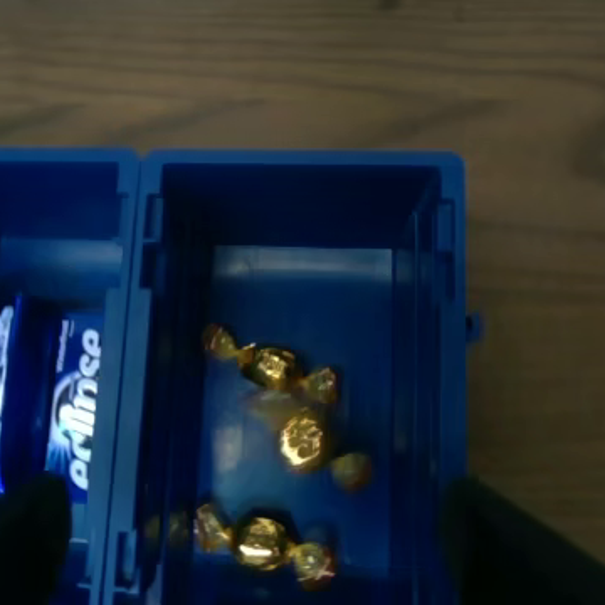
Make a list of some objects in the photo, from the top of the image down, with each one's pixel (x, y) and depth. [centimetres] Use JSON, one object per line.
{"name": "blue plastic bin", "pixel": [352, 261], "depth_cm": 24.1}
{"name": "blue eclipse gum pack", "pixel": [78, 357], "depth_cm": 21.5}
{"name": "gold wrapped candy", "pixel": [269, 367], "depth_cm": 22.3}
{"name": "gold wrapped candy", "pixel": [305, 441], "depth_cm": 21.1}
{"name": "gold wrapped candy", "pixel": [352, 471], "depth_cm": 21.7}
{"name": "gold wrapped candy", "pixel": [259, 543], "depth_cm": 21.2}

